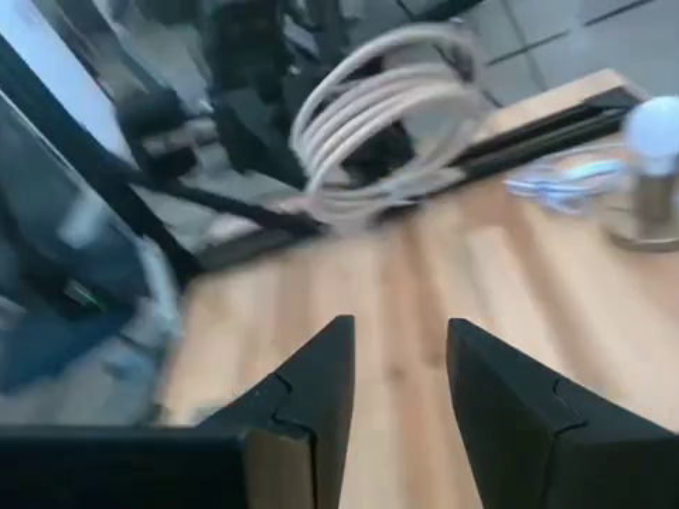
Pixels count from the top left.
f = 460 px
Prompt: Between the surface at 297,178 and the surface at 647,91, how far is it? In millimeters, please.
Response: 2377 millimeters

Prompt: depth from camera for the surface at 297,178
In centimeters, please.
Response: 28.2 centimeters

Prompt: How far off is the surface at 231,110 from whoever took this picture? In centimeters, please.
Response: 28.6 centimeters

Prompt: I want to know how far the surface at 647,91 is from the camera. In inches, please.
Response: 79.9 inches

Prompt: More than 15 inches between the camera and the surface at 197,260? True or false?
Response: True

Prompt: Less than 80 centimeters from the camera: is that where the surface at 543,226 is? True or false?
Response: True

